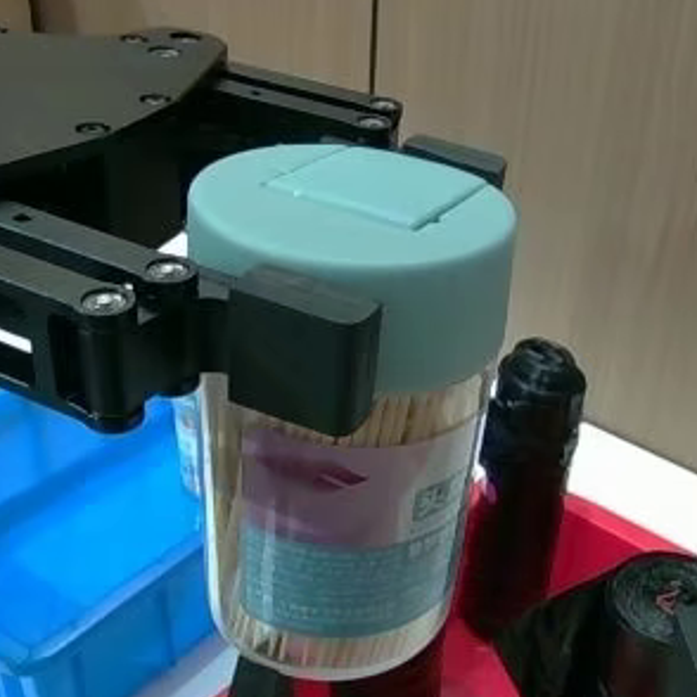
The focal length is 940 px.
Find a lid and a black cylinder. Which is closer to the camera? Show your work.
Lid: at (408, 233), depth ≈ 13.4 cm
Black cylinder: at (529, 435), depth ≈ 41.2 cm
Depths: 13.4 < 41.2
Closer: lid
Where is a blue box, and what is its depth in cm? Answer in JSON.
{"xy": [15, 536], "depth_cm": 50.9}
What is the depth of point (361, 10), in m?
0.64
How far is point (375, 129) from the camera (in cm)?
17.5
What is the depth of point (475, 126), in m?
0.63
